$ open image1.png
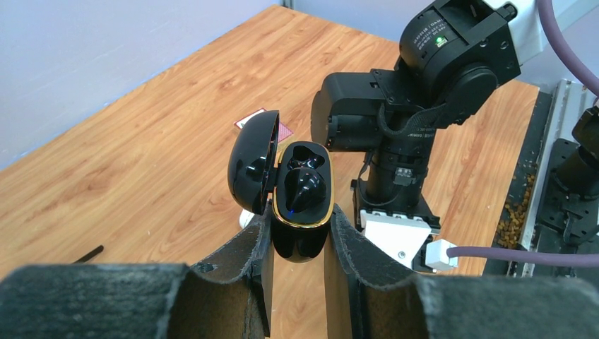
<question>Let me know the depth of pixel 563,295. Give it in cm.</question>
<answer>3.3</answer>
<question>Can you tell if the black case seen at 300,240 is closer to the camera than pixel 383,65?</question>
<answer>Yes.</answer>
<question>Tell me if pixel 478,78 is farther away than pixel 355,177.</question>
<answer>No.</answer>
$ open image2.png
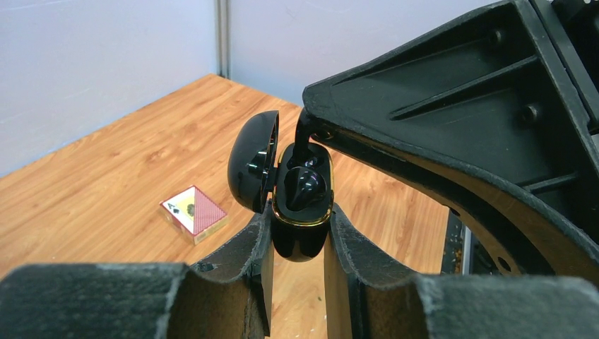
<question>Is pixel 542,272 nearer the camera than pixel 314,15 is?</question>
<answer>Yes.</answer>
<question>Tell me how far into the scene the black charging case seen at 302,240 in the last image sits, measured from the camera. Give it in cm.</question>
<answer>10.8</answer>
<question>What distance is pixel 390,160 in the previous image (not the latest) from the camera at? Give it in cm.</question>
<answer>29.0</answer>
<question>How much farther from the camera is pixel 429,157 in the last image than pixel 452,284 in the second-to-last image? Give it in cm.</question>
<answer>7.3</answer>
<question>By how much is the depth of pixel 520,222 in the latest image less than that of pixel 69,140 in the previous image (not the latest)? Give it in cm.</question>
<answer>44.1</answer>
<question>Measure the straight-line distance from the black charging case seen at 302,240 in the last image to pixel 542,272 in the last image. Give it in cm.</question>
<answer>9.4</answer>
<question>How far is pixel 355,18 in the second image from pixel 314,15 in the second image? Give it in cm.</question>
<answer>10.2</answer>
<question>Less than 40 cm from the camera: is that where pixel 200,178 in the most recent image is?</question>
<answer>No.</answer>
